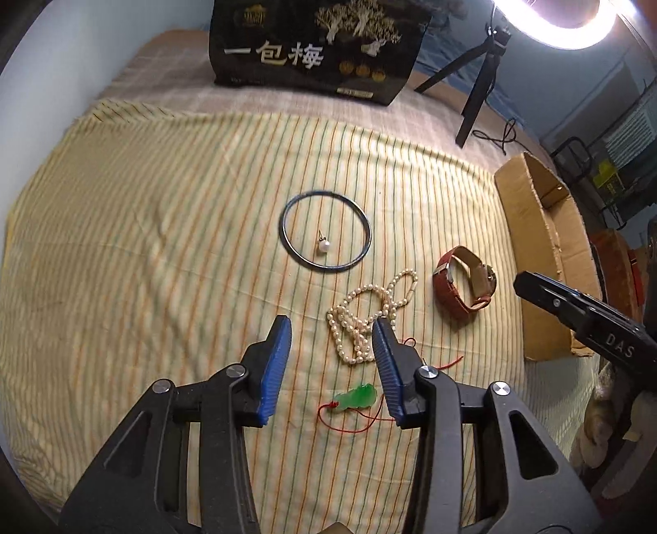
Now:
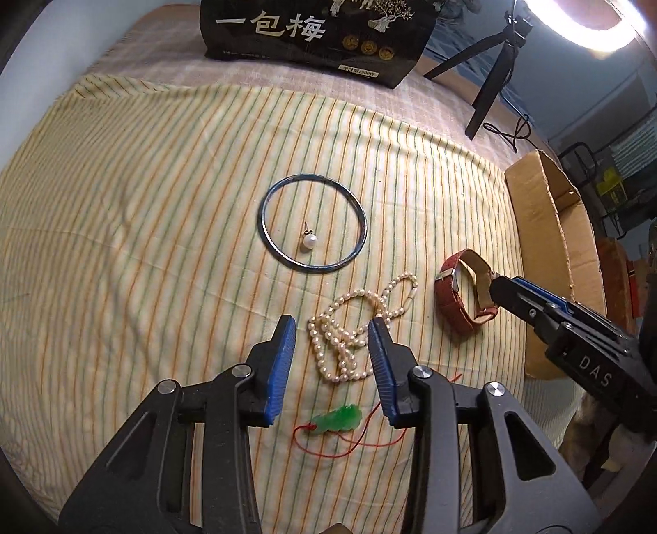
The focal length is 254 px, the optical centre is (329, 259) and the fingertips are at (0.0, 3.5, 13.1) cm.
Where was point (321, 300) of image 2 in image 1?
[336, 294]
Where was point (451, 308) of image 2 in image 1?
[447, 297]
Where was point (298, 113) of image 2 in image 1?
[305, 137]
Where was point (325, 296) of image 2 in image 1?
[340, 291]
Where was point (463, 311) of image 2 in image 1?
[459, 299]
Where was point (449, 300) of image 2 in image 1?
[445, 290]
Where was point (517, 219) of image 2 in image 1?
[507, 217]
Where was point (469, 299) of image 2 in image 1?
[465, 289]
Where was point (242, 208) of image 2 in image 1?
[265, 221]
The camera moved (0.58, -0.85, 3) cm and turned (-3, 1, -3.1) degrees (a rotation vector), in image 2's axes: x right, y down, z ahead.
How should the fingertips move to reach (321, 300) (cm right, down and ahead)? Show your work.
In image 1: (336, 294)
Lens distortion: small
With the camera's turn undone = (336, 294) rotated by (3, -1, 3.1) degrees = (330, 281)
Parallax in y = 281 − 300 = -19 px
Pixels from centre = 281 − 259 = 22 px
Depth = (focal length × move down − pixels from centre × move ahead) / parallax = (254 × (-0.85) − 22 × 3) / (-19) = (-215.9 − 66) / (-19) = -281.9 / (-19) = 14.8 cm
Right of the camera = (x − centre x) × depth / focal length = (321 − 329) × 14.8 / 254 = -0.5 cm
Down from the camera = (y − centre y) × depth / focal length = (300 − 259) × 14.8 / 254 = 2.4 cm
Offset = (right, down, depth) − fingertips = (-0.5, 2.4, 14.8) − (0.0, 3.5, 13.1) = (-0.5, -1.1, 1.7) cm
Is that point where the fingertips would close? no
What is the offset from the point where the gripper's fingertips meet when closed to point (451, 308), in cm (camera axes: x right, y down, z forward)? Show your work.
In image 1: (447, 297)
Lens distortion: large, but it has little effect on this depth
With the camera's turn undone = (447, 297) rotated by (3, -1, 3.1) degrees = (439, 289)
Parallax in y = 289 − 308 = -19 px
Pixels from centre = 289 − 259 = 30 px
Depth = (focal length × move down − pixels from centre × move ahead) / parallax = (254 × (-0.85) − 30 × 3) / (-19) = (-215.9 − 90) / (-19) = -305.9 / (-19) = 16.1 cm
Right of the camera ≈ 8.6 cm
Down from the camera ≈ 3.5 cm
Offset = (right, down, depth) − fingertips = (8.6, 3.5, 16.1) − (0.0, 3.5, 13.1) = (8.6, 0.0, 3.0) cm
Is that point where the fingertips would close? no
